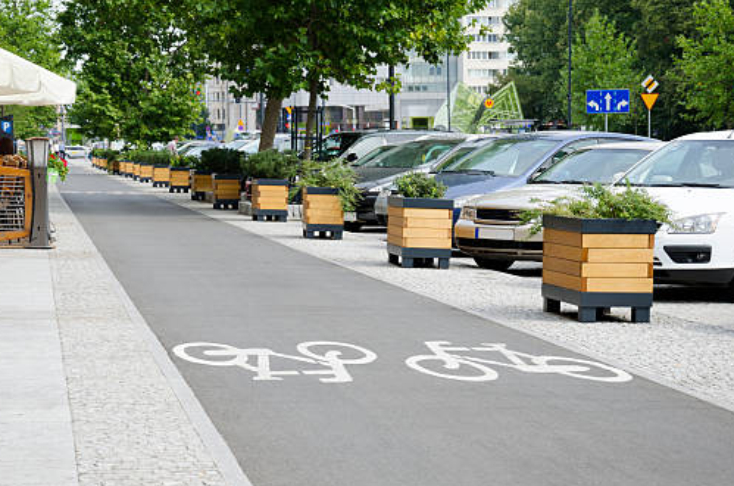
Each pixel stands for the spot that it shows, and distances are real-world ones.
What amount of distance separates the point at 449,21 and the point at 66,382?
27.1 m

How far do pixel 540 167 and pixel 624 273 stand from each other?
730cm

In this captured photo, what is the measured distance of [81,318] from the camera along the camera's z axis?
37.7ft

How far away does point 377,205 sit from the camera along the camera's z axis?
2318 centimetres

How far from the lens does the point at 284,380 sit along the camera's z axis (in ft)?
27.9

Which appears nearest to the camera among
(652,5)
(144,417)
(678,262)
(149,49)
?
(144,417)

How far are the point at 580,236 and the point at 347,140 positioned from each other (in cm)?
2164

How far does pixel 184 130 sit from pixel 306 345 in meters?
62.6

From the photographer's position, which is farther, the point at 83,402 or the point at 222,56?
the point at 222,56

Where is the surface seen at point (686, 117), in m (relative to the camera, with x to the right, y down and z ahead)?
(14.08, -5.55, 61.39)

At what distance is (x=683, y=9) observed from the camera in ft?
228

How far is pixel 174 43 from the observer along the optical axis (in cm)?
4983

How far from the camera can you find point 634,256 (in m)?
11.8

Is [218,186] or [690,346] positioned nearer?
[690,346]

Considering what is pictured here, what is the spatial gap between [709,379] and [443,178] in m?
11.3

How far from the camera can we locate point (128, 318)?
1148cm

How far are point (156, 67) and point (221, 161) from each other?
32225mm

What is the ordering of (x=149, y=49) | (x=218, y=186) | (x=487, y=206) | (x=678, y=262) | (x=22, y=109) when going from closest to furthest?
(x=678, y=262) < (x=487, y=206) < (x=218, y=186) < (x=22, y=109) < (x=149, y=49)

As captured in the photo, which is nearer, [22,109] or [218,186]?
[218,186]

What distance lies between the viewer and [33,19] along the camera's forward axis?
6670 centimetres

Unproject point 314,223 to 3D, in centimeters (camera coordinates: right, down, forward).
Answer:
(-85, -32, 2254)

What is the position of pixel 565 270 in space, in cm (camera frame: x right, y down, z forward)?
(172, 24, 1204)

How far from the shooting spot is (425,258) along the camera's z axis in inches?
685
